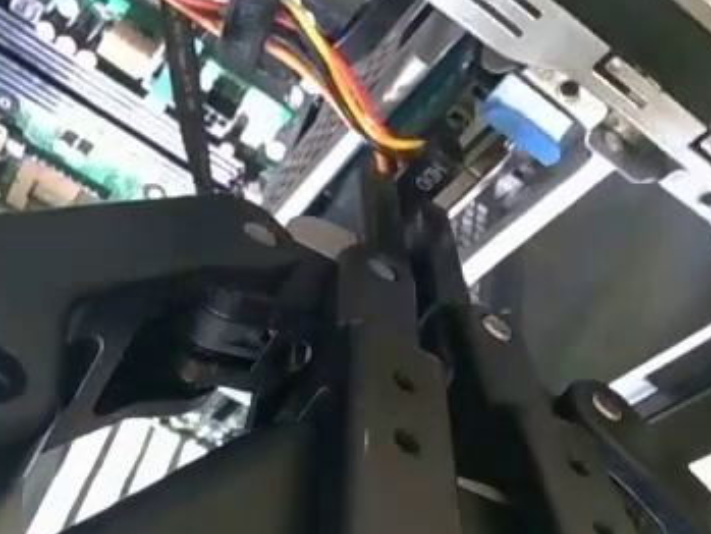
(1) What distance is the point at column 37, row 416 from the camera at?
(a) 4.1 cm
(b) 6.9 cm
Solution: (b)
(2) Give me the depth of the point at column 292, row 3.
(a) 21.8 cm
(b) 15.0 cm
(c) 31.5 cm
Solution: (b)
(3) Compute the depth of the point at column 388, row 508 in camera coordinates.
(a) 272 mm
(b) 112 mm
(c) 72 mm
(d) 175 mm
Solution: (c)
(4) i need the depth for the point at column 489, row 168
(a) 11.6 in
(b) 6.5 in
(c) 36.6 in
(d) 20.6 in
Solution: (b)
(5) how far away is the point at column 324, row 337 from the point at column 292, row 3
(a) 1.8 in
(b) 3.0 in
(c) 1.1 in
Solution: (b)
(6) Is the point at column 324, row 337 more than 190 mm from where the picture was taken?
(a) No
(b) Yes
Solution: (a)
